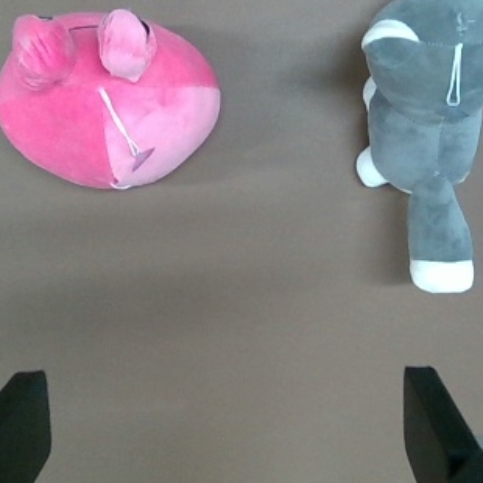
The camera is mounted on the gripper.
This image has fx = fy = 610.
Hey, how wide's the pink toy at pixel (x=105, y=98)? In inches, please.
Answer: 7.0 in
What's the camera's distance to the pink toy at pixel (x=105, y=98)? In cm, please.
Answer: 45.4 cm
